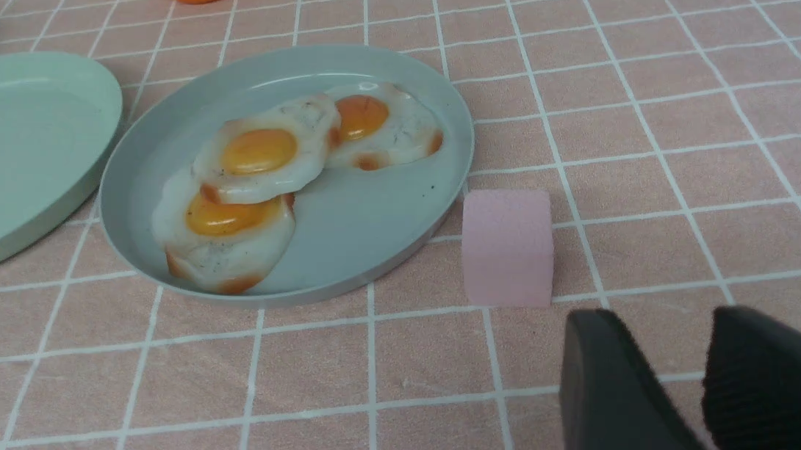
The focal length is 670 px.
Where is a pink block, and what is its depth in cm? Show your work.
Position in the image: (507, 213)
Edge pixels: (506, 305), (509, 189)
Span in pixels = sqrt((509 - 506)^2 + (305 - 189)^2) = 116 px
Actual span: about 4.7 cm
Distance from the camera = focal length * actual span / span in pixels = 670 * 4.7 / 116 = 27.1 cm
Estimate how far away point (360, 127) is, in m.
0.348
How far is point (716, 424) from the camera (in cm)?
10.9
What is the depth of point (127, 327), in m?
0.288
